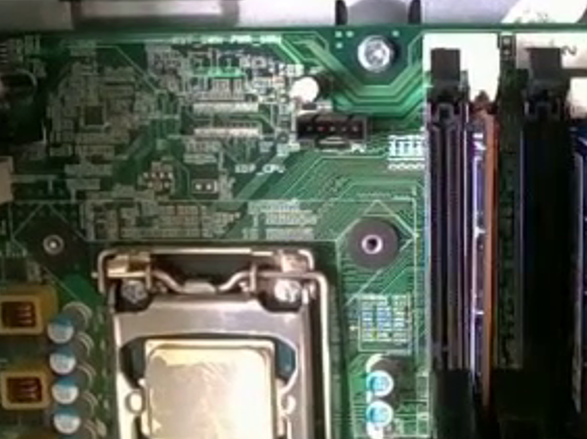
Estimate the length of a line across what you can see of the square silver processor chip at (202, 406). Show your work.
Physical size ≈ 3.0 cm
Edge pixels: (146, 406), (275, 406)
Size in the image = 275 - 146 = 129 px
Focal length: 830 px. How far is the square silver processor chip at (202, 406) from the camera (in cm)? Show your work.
Distance from the camera = focal length · physical size / size in the image = 830 · 3.0 / 129 = 19.3 cm
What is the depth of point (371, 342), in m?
0.193
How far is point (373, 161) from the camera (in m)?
0.188
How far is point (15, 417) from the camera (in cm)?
19.6
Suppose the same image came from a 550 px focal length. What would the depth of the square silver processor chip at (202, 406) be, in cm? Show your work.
Distance from the camera = focal length · physical size / size in the image = 550 · 3.0 / 129 = 12.8 cm
